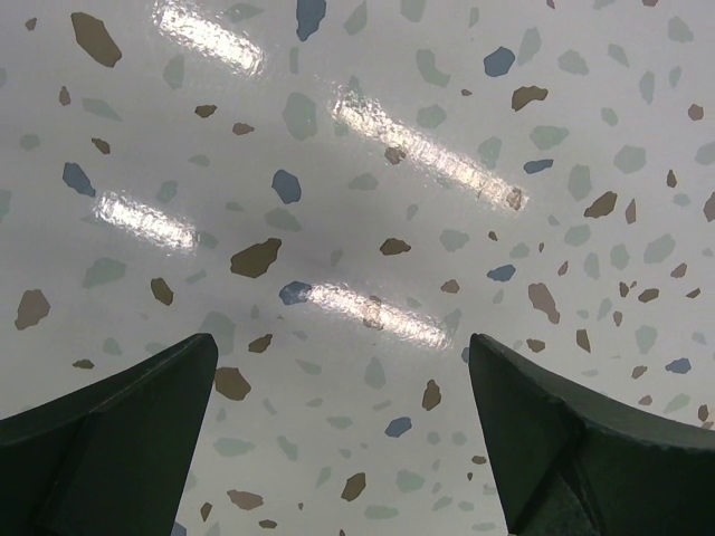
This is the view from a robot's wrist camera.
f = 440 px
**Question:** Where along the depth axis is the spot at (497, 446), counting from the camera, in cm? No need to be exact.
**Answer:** 12

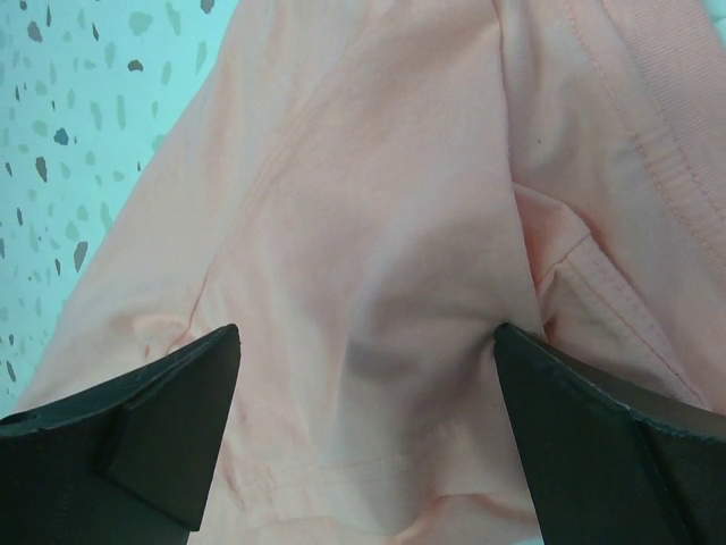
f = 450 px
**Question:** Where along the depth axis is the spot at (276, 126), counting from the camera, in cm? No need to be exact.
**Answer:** 18

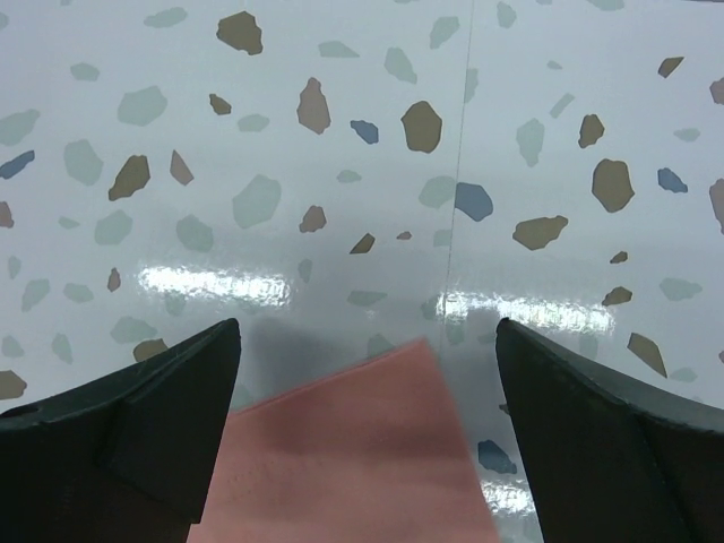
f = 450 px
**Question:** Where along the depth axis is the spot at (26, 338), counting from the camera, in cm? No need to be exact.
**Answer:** 17

